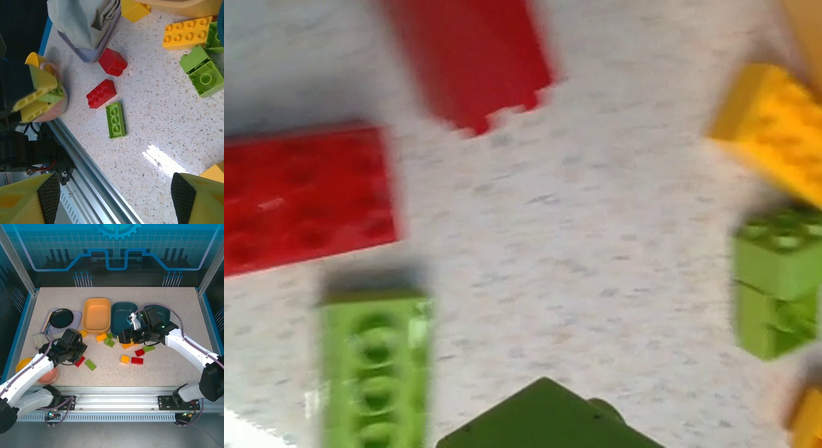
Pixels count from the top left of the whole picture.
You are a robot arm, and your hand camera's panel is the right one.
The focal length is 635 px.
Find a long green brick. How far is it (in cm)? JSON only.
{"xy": [374, 373], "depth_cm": 18.9}
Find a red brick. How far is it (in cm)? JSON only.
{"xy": [247, 207], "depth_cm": 15.2}
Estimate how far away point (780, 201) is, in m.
0.271
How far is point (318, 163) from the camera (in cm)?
15.7
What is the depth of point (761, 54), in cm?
24.1
